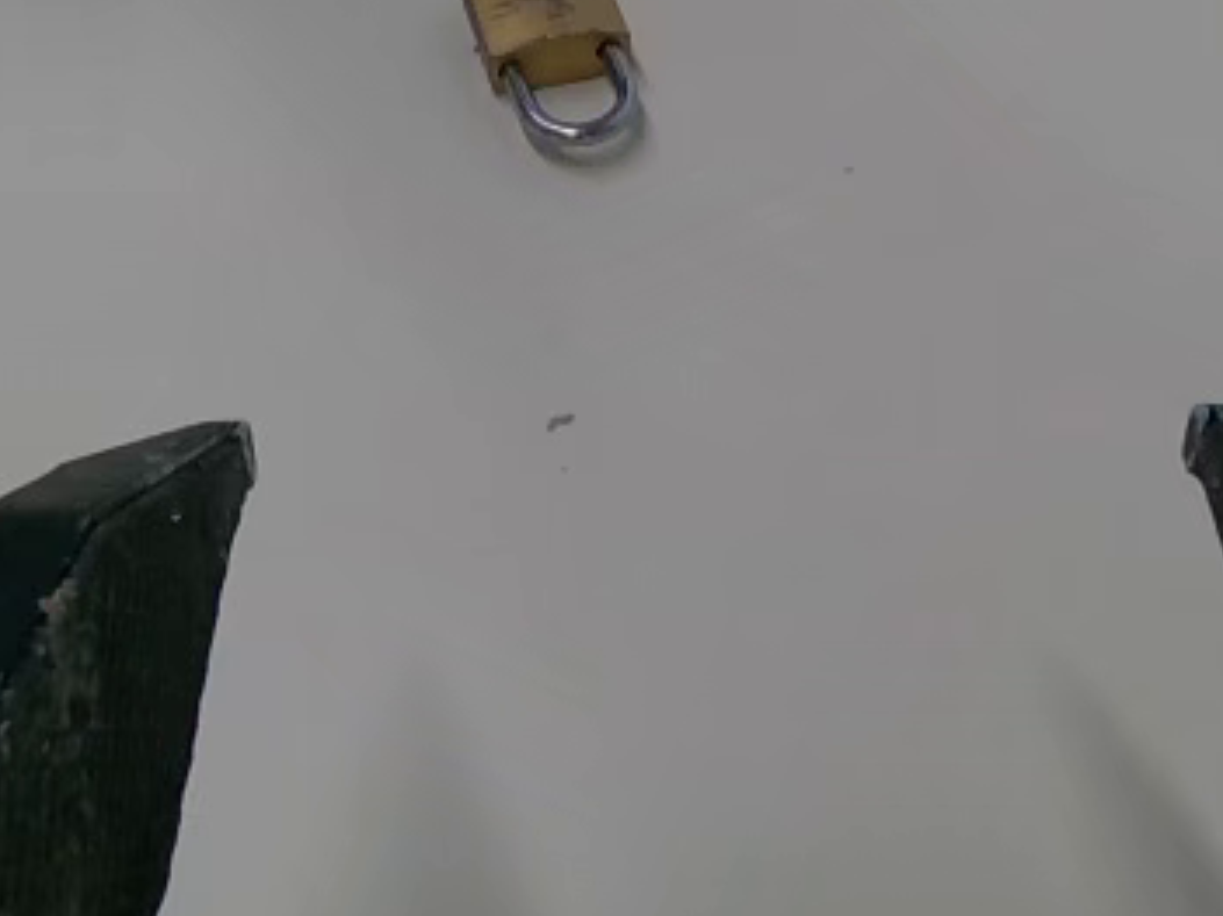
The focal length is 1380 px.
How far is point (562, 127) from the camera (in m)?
0.215
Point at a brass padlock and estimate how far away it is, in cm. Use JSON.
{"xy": [545, 12], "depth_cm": 21.7}
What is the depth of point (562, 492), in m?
0.185
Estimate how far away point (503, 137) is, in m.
0.222
